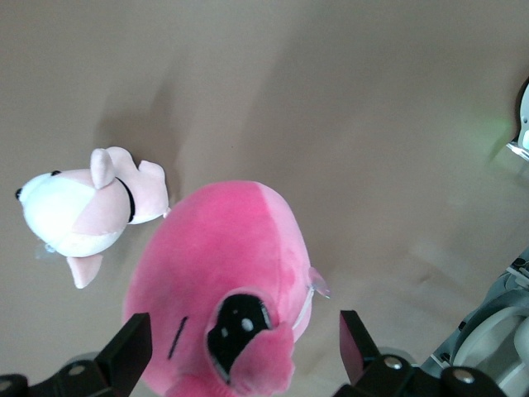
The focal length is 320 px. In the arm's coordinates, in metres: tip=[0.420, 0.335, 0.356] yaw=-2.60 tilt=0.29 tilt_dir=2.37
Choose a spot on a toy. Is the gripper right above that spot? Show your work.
Toy: at (79, 210)
Where the gripper would land: (245, 316)
Error right in the picture: about -0.174 m
Error up in the picture: about -0.022 m, after correcting for the viewing angle (in raw pixels, the point is above the landing spot)
Picture right, in the arm's axes = (cos(yaw), sin(yaw)) = (cos(-2.60), sin(-2.60)) = (-0.857, -0.516)
Picture up, in the arm's axes = (-sin(yaw), cos(yaw)) = (0.516, -0.857)
Move = error right * picture right + error up * picture up = -0.174 * (-0.857, -0.516) + (-0.022) * (0.516, -0.857) = (0.138, 0.109) m
Target = tip + move = (0.420, 0.335) + (0.138, 0.109) = (0.558, 0.444) m
Distance to move = sqrt(0.138^2 + 0.109^2) = 0.176 m
Lined up (within 0.02 m)? 0.176 >= 0.02, so no
